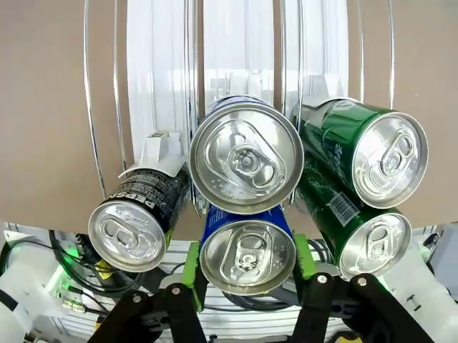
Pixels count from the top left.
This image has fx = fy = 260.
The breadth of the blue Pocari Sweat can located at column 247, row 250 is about 4.8 cm.
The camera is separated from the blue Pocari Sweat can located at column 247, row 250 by 12.6 cm.
